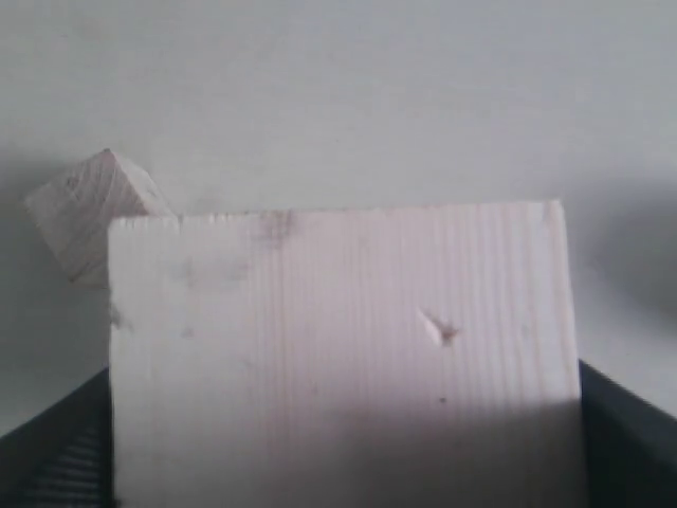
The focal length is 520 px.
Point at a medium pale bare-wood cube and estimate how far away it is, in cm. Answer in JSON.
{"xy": [74, 209], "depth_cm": 20.1}
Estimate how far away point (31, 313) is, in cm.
23.5
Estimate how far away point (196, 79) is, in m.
0.253
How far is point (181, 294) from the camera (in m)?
0.079
